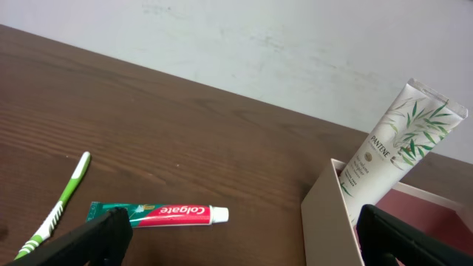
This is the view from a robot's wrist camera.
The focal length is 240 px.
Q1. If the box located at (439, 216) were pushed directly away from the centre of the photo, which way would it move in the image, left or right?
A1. Right

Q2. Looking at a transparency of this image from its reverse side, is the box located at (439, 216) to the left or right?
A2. Left

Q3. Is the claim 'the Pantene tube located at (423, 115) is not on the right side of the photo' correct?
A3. No

